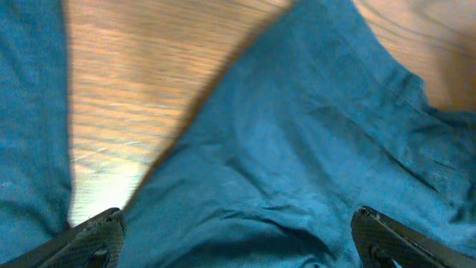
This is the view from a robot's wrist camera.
I need the approach-axis distance from the fingertips to the cloth at column 317, row 138. Reply in plain English. -> 0.198 m.
How much left-right adjustment before the fingers are lined up with the cloth at column 317, row 138? Reply in plain English. -> 0.097 m right or so.
